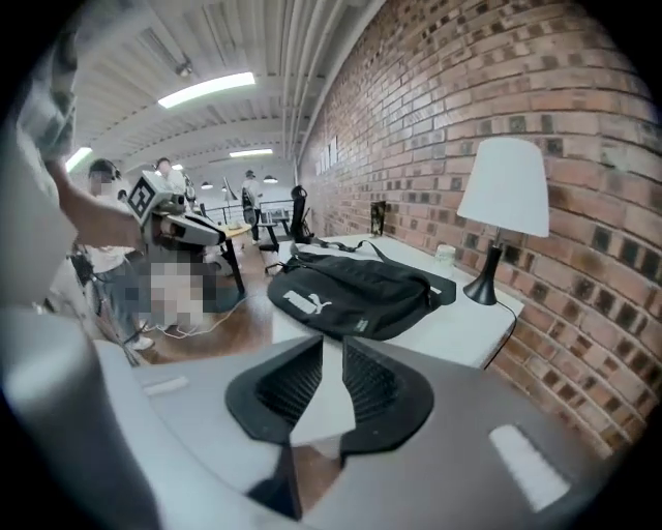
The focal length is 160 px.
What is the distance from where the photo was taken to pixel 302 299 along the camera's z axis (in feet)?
0.99

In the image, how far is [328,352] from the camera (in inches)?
8.90

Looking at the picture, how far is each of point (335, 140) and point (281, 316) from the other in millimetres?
1843

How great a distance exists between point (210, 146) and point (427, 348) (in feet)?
18.05

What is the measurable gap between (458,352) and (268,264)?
2.58 m

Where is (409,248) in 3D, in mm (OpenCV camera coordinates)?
(342, -51, 673)

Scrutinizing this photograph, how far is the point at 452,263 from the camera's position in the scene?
0.41 meters

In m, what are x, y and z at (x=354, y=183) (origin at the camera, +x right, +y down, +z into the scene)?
(0.167, -0.632, 1.214)

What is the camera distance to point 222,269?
6.494 feet

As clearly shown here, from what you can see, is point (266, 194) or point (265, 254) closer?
point (265, 254)

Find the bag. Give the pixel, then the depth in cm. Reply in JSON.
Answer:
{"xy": [352, 290], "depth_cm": 31.5}

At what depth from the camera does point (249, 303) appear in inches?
59.21

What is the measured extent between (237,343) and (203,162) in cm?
504.4

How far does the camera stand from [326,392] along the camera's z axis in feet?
0.54

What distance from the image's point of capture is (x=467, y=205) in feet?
0.89

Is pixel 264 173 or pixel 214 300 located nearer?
pixel 214 300

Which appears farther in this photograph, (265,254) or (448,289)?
(265,254)

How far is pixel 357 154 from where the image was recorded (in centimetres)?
107.6
